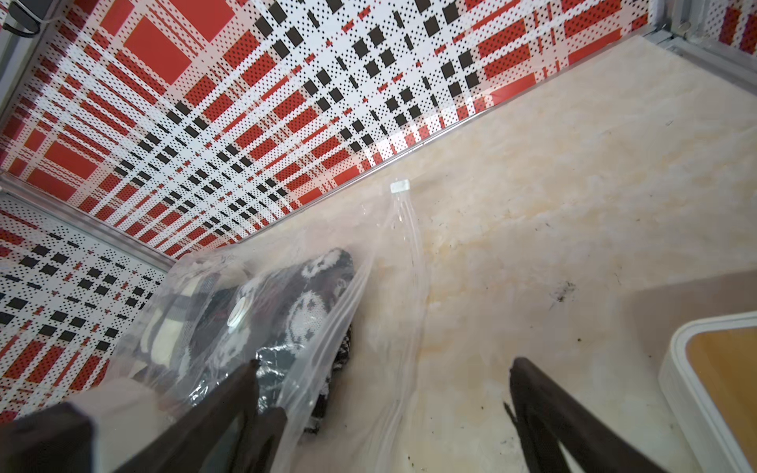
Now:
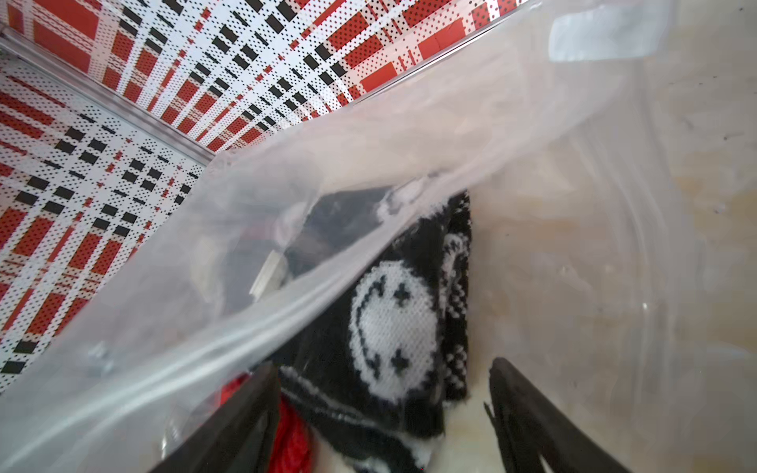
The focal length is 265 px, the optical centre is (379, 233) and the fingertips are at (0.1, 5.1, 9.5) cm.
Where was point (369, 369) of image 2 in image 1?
[295, 346]
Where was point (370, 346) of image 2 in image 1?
[295, 335]
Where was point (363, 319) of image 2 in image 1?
[292, 324]
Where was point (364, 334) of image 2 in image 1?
[293, 330]
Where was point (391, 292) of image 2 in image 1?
[306, 305]
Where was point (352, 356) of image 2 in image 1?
[286, 344]
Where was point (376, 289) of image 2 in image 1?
[299, 307]
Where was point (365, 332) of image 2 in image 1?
[293, 330]
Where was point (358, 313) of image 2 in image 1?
[290, 323]
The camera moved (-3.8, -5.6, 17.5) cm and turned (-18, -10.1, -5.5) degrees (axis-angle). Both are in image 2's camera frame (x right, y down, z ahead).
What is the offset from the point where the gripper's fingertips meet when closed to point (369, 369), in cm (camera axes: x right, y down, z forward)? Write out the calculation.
Match in image 1: (295, 346)
Lens distortion: small
With the camera's turn undone = (295, 346) rotated by (18, 10.1, 5.5) degrees = (343, 249)
Parallax in y = 249 − 369 = -120 px
Pixels from centre = 249 − 233 = 16 px
Depth = (focal length × move down − pixels from centre × move ahead) / parallax = (265 × (-5.6) − 16 × 17.5) / (-120) = (-1484 − 280) / (-120) = -1764 / (-120) = 14.7 cm
Right of the camera ≈ -0.6 cm
Down from the camera ≈ 7.1 cm
Offset = (right, down, depth) − fingertips = (-0.6, 7.1, 14.7) − (0.1, 5.1, 9.5) = (-0.7, 2.0, 5.2) cm
Between the fingers? no
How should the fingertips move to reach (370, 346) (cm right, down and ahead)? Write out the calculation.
Match in image 1: (295, 335)
Lens distortion: small
With the camera's turn undone = (295, 335) rotated by (18, 10.1, 5.5) degrees = (343, 240)
Parallax in y = 240 − 346 = -106 px
Pixels from centre = 240 − 233 = 7 px
Depth = (focal length × move down − pixels from centre × move ahead) / parallax = (265 × (-5.6) − 7 × 17.5) / (-106) = (-1484 − 122.5) / (-106) = -1606.5 / (-106) = 15.2 cm
Right of the camera ≈ -0.5 cm
Down from the camera ≈ 6.0 cm
Offset = (right, down, depth) − fingertips = (-0.5, 6.0, 15.2) − (0.1, 5.1, 9.5) = (-0.6, 0.9, 5.7) cm
Between the fingers? no
